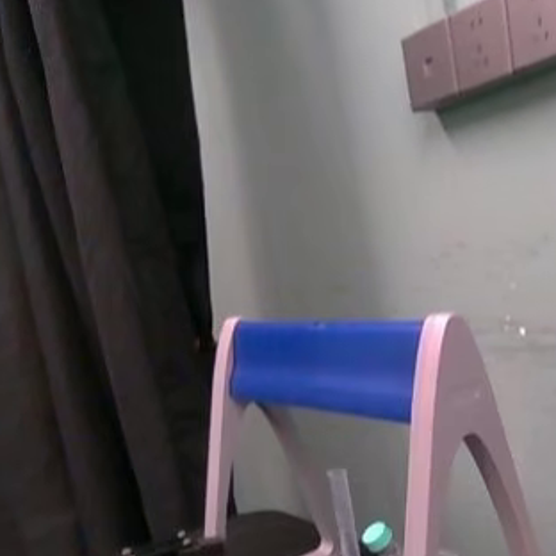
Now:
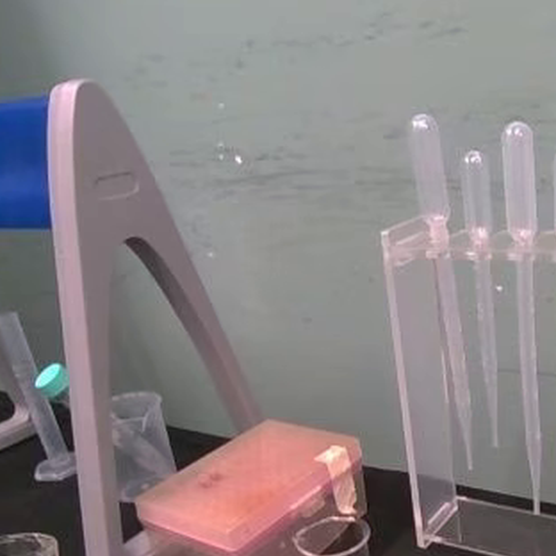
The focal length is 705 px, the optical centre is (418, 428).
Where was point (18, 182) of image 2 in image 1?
[386, 385]
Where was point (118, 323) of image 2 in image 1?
[392, 459]
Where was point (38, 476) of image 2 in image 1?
out of view
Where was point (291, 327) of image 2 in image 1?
[555, 482]
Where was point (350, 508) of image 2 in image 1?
out of view
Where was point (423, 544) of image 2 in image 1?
out of view
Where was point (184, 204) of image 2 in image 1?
hidden
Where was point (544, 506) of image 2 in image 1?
out of view
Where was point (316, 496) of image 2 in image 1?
out of view
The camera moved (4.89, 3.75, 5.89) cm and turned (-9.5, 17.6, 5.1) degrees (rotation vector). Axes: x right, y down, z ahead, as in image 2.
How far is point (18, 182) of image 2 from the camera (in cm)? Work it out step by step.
Same point in image 1: (386, 385)
Lens distortion: small
Corrected for the turn = (386, 385) rotated by (9.5, -17.6, -5.1) degrees = (145, 271)
Parallax in x = 145 − 18 = 127 px
Pixels from centre = 145 − 418 = -273 px
Depth = (focal length × move right − pixels from centre × move ahead) ÷ parallax = (705 × 4.89 − (-273) × 5.89) ÷ 127 = (3447.45 − (-1607.97)) ÷ 127 = 5055.42 ÷ 127 = 39.8 cm
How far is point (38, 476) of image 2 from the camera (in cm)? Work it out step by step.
Same point in image 1: out of view, so can't triangulate
Estimated depth ≈ 56.7 cm
